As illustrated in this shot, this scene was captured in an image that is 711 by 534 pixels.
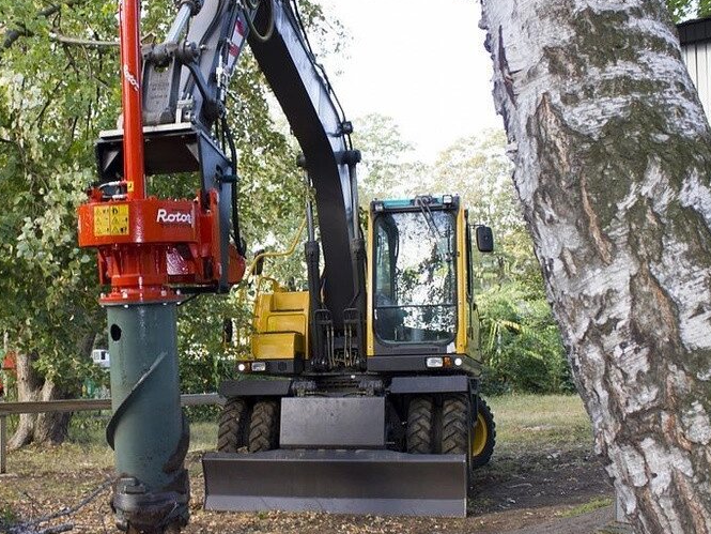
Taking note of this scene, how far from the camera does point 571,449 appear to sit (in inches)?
543

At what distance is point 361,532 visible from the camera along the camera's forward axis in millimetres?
8238

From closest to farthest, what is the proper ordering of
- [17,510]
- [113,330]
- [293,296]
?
[113,330]
[17,510]
[293,296]

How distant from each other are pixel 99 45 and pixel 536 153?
7147 mm

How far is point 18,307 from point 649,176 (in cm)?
929

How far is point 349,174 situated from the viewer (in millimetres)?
10238

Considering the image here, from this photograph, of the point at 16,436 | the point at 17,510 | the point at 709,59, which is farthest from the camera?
the point at 16,436

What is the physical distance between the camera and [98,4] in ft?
29.6

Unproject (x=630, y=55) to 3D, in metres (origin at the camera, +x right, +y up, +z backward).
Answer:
(0.59, 0.46, -2.21)

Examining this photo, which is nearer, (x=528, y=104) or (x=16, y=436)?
(x=528, y=104)

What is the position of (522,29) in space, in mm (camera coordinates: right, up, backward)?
(378, 539, -2315)

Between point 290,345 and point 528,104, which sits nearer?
point 528,104

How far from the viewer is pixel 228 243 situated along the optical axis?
5.43 m

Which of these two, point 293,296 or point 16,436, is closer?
point 293,296

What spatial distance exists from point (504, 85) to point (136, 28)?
2.93m

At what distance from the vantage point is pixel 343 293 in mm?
10272

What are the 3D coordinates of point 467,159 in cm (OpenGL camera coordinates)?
(547, 522, -4959)

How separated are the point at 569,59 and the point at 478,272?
37.0 meters

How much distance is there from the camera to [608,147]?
217 centimetres

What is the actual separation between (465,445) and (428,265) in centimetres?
189

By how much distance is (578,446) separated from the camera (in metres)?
14.2

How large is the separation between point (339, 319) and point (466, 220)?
163 cm

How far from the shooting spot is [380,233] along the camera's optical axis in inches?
400
